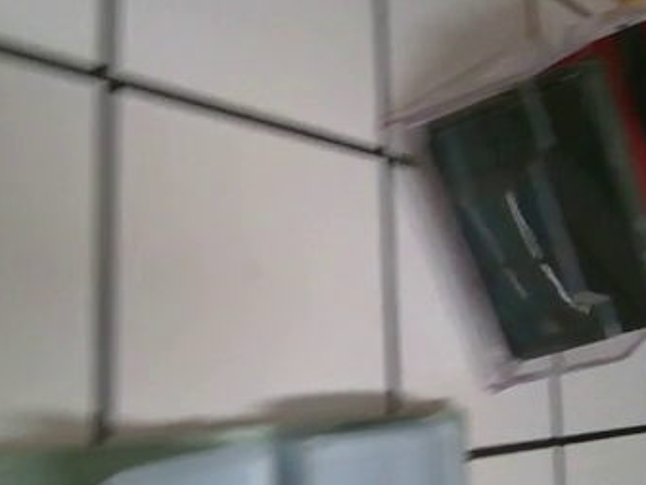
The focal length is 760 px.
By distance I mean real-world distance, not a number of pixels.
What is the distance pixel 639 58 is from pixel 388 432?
153mm

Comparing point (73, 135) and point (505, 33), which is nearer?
point (73, 135)

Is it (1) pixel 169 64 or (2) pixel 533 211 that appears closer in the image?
(1) pixel 169 64

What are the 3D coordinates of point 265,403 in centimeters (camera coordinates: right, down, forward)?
(-1.5, 4.3, 20.2)

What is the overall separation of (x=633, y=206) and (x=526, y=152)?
0.039m

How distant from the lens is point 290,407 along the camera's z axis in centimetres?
20.8

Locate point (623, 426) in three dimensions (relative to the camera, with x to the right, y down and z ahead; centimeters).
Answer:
(13.9, 8.5, 34.3)

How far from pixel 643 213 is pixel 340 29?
0.375ft

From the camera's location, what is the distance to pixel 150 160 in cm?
18.9

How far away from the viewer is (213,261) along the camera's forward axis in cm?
19.8

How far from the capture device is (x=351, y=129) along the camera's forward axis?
0.794 feet

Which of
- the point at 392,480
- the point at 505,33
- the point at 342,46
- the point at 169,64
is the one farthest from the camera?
the point at 505,33

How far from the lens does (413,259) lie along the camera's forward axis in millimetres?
254

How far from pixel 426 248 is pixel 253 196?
0.075 meters

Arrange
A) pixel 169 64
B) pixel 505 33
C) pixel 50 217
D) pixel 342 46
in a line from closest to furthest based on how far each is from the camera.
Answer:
pixel 50 217, pixel 169 64, pixel 342 46, pixel 505 33

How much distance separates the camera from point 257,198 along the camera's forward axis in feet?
0.693

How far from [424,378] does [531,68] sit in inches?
4.12

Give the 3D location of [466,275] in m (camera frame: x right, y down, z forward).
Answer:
(0.050, 0.012, 0.265)

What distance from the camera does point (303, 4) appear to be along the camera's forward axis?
0.236 metres

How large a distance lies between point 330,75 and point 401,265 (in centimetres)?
6.5

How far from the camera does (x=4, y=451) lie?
0.154 metres

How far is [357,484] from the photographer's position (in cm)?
21.3

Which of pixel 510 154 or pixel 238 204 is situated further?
pixel 510 154
